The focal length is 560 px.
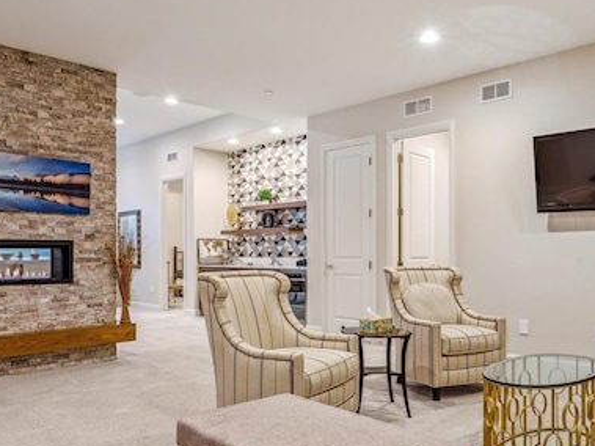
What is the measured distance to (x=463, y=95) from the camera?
5.45m

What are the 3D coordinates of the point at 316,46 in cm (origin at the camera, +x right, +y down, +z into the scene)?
(17, -148, 479)

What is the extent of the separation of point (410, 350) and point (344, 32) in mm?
2520

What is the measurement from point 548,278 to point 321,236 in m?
2.91

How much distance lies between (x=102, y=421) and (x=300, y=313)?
4.21 m

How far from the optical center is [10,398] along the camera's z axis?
402 cm

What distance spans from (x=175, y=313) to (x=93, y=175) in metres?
4.28

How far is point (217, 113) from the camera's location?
847cm

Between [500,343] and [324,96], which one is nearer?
[500,343]

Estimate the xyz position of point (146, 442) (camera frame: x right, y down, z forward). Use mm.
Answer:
(-818, 1197, 3012)

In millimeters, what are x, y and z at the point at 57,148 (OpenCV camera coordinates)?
(-2155, -660, 5234)

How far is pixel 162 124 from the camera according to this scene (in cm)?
913

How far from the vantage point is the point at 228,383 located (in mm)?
2919

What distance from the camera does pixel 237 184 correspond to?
9.47 metres

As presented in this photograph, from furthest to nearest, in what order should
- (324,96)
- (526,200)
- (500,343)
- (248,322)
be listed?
1. (324,96)
2. (526,200)
3. (500,343)
4. (248,322)

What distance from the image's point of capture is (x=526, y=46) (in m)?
4.61

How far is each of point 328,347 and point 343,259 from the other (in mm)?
3443

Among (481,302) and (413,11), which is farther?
(481,302)

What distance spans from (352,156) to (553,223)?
2543 millimetres

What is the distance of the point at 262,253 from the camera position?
8770 millimetres

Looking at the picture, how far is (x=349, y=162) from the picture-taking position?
6.60m

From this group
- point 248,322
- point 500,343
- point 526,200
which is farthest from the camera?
point 526,200

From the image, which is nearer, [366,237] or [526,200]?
[526,200]
